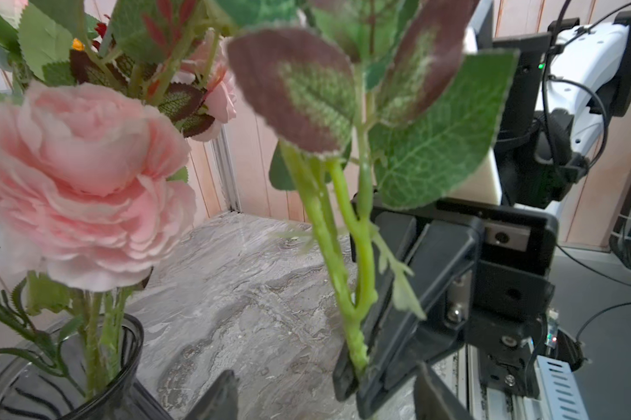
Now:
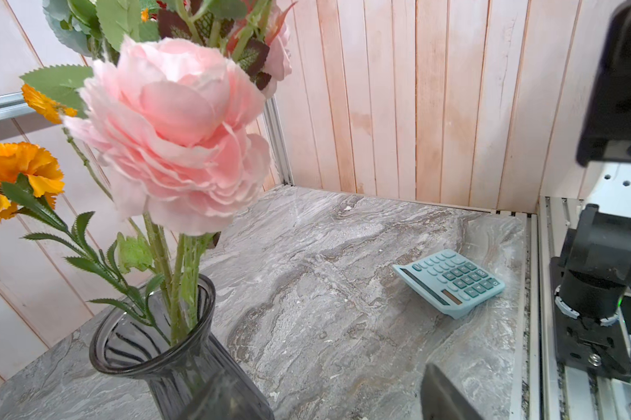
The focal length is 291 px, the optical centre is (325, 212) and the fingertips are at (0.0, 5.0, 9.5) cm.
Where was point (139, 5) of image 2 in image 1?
[69, 35]
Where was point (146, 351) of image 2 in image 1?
[54, 407]
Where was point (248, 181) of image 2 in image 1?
[165, 234]
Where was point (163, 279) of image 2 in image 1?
[81, 323]
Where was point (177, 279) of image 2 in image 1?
[97, 322]
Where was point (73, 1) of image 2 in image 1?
out of view
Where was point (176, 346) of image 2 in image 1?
[92, 400]
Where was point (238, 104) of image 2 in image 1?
[158, 155]
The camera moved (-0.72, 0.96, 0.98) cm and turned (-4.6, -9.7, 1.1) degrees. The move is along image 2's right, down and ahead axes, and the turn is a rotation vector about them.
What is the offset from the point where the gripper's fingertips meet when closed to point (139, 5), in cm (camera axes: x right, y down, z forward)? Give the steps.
In image 1: (69, 35)
Lens distortion: small, but non-square pixels can throw off triangulation
Estimated depth: about 15.7 cm
Right of the camera: about -10.1 cm
Down from the camera: about -10.5 cm
Offset = (right, down, depth) - fingertips = (-10.1, -10.5, 15.7) - (0.0, 5.0, 9.5) = (-10.1, -15.5, 6.2) cm
If I closed now, would that point be between the fingertips? no
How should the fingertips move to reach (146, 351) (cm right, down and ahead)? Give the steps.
In image 1: (54, 407)
Lens distortion: small
With the camera's turn undone = (54, 407) rotated by (4.6, 9.7, -1.1) degrees = (146, 358)
Shift in y = 358 - 351 = 7 px, too small to triangulate
Estimated depth: about 24.4 cm
Right of the camera: about -15.0 cm
Down from the camera: about 10.9 cm
Offset = (right, down, depth) - fingertips = (-15.0, 10.9, 24.4) - (0.0, 5.0, 9.5) = (-15.0, 5.9, 14.9) cm
If I closed now, would that point be between the fingertips? no
